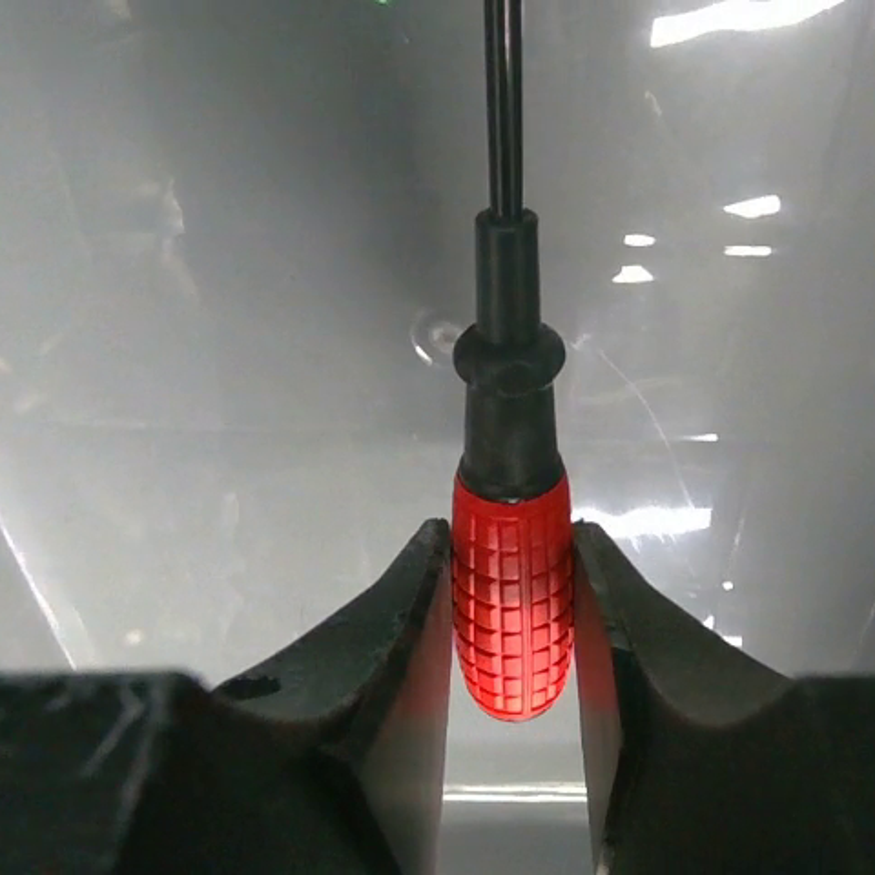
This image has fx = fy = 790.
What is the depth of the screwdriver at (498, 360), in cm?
12.2
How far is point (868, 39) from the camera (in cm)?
14.2
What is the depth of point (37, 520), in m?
0.209
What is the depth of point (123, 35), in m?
0.141
